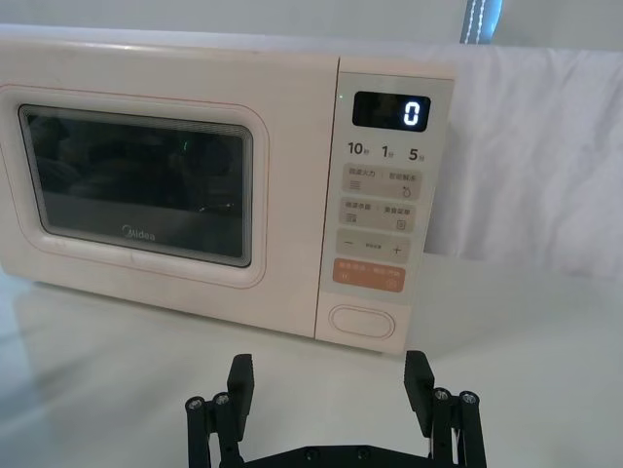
<question>depth of the wide cream oval button near <360, 320>
(in centimetres)</question>
<answer>roughly 34 cm</answer>
<question>Actual length of the wide cream oval button near <360, 320>, please. (in centimetres)</question>
<answer>roughly 6 cm</answer>
